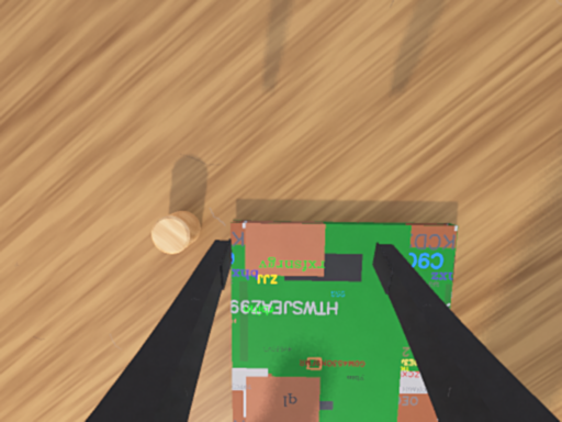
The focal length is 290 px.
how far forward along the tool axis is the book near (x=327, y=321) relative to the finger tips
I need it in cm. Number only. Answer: 3.0
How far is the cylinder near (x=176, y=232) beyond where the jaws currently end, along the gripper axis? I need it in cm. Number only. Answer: 3.3
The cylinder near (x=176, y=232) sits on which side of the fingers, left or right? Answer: left
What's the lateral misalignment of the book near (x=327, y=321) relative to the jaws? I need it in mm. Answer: right by 21
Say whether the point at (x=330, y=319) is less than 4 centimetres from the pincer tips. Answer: No.
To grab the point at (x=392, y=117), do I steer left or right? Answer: right
